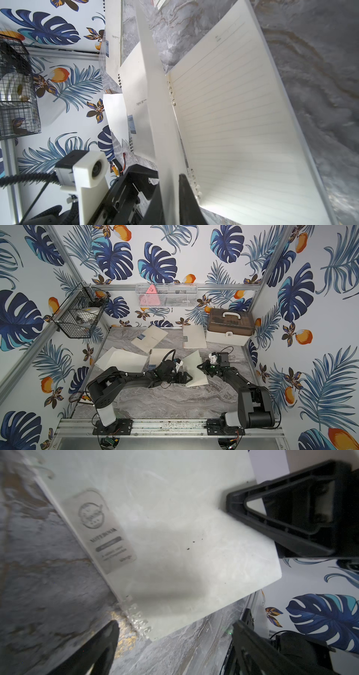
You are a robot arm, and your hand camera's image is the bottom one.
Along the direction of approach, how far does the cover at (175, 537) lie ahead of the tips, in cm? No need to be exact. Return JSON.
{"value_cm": 4}
